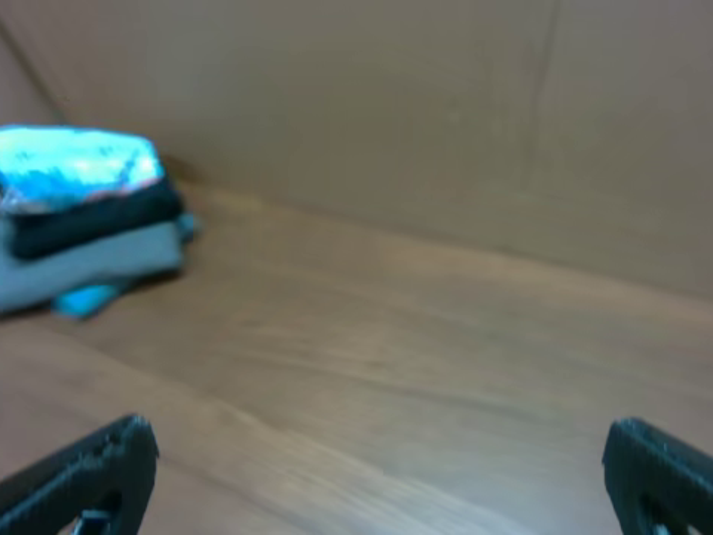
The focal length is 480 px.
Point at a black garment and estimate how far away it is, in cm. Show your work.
Position in the image: (48, 232)
Endpoints: (90, 203), (99, 239)
Size in the image = √((99 - 90)² + (239 - 203)²) = 37 px
True size ≈ 5.1 cm
Distance = focal length × true size / size in the image = 480 × 5.1 / 37 = 66.2 cm
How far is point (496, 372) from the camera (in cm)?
56.7
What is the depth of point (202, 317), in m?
0.656
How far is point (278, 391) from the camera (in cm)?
56.2
